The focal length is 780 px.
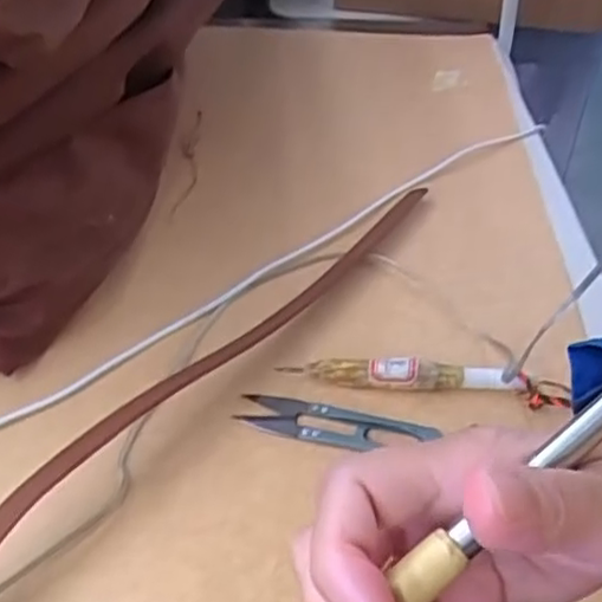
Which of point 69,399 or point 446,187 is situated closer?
point 69,399

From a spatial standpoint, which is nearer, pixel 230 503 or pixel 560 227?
pixel 230 503

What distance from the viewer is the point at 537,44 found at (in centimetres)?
78.5

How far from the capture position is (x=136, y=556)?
33.5cm

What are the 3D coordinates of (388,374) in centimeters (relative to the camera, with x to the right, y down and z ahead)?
(4.5, 3.8, 39.5)

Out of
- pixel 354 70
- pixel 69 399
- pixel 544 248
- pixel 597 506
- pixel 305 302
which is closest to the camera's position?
pixel 597 506

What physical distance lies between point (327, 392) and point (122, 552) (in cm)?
12.9

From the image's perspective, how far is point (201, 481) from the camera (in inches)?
14.44

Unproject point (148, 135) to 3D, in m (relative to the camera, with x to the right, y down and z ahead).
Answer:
(-0.097, -0.105, 0.504)

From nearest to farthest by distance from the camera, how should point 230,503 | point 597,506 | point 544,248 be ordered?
point 597,506, point 230,503, point 544,248

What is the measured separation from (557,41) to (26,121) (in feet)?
1.945

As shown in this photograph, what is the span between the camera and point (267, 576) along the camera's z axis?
32.8 cm

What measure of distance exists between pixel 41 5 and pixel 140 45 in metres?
0.143

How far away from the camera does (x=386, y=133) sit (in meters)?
0.703

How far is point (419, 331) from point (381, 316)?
2.3cm

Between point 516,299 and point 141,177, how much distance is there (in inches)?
9.63

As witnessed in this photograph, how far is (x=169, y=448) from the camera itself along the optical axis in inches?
14.94

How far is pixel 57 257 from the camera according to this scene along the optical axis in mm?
418

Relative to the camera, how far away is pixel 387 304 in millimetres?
447

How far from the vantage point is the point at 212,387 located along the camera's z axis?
39.7 centimetres

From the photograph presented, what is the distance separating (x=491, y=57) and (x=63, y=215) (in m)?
0.416

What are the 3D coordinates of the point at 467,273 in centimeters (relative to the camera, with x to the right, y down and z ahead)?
(10.1, -1.6, 46.8)

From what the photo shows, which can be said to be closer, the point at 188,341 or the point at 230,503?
the point at 230,503
